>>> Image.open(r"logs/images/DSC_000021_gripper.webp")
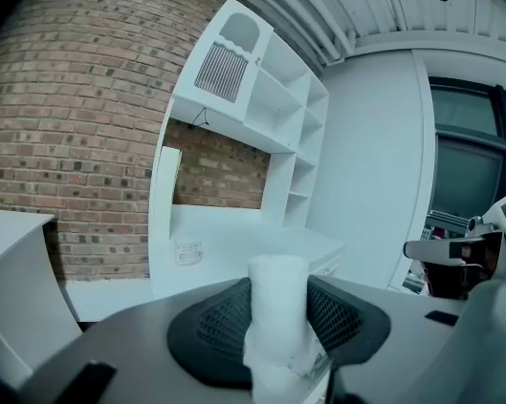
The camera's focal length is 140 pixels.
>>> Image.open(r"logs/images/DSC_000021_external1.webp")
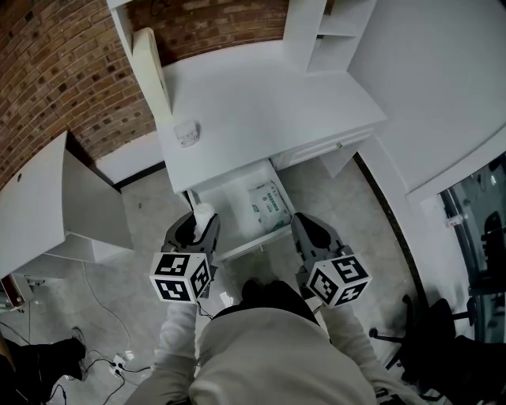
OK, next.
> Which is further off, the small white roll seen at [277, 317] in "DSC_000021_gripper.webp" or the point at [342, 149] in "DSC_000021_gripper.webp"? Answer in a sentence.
The point at [342, 149] in "DSC_000021_gripper.webp" is deeper.
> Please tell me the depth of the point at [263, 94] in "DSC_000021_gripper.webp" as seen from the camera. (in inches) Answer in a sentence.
I'd say 30.7 inches.
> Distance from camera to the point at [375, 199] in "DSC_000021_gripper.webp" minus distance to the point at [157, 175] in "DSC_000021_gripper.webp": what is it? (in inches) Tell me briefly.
Roughly 16.9 inches farther from the camera.
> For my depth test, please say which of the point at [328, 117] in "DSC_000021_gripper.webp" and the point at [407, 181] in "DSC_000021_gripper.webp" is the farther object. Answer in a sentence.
The point at [328, 117] in "DSC_000021_gripper.webp" is further.
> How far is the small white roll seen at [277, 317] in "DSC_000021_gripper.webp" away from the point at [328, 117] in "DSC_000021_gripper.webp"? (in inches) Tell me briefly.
Roughly 63.2 inches in a straight line.
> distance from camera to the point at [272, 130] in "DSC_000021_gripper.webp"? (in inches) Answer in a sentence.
That's 38.2 inches.
